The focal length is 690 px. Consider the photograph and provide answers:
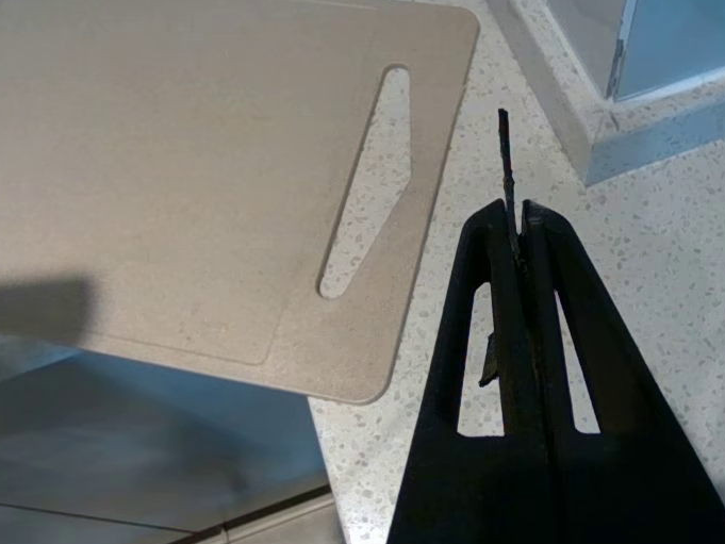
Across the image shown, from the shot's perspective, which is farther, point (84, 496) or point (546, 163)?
point (84, 496)

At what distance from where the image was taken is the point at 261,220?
1.220 ft

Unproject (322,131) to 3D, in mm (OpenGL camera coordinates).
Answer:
(-22, 80, -388)

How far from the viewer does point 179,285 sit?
1.201ft

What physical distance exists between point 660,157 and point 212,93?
0.854 ft

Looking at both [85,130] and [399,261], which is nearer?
[399,261]

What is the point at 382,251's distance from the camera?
0.354 m

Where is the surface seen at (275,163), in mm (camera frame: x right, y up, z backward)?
(-48, 61, -385)

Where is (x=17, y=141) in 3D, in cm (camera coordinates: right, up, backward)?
(-20.0, 7.7, -42.0)

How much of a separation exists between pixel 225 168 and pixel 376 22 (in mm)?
129

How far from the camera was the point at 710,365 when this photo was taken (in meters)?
0.308

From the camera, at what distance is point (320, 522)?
121.4cm

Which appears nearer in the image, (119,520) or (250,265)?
(250,265)

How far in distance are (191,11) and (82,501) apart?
563mm

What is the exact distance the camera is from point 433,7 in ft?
1.343

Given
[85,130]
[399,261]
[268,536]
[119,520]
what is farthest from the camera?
[268,536]

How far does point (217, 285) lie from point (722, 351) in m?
0.255

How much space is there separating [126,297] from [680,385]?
0.923 ft

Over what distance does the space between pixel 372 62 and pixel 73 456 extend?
439mm

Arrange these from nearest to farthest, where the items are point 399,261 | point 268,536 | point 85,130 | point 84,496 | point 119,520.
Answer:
point 399,261
point 85,130
point 84,496
point 119,520
point 268,536

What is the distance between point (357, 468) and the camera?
0.320 meters

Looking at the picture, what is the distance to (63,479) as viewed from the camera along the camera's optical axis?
0.679 metres

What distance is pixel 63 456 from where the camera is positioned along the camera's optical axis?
612 millimetres
